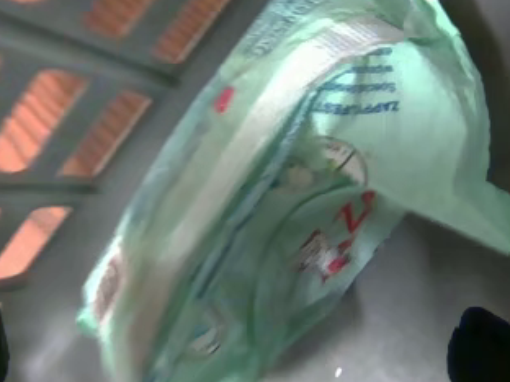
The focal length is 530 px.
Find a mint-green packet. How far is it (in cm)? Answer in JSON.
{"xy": [327, 141], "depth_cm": 9.4}
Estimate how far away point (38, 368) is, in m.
0.159
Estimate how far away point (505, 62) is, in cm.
12.0
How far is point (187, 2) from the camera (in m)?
0.113
